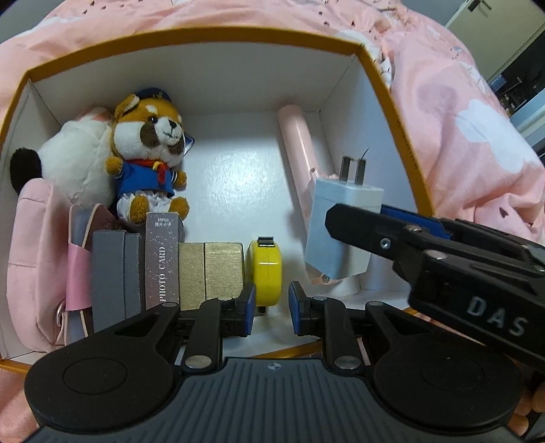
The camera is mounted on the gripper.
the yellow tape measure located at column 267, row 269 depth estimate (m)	0.163
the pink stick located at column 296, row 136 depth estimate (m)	0.235
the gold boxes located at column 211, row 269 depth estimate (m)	0.157
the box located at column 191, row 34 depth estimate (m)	0.135
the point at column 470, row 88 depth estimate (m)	0.249
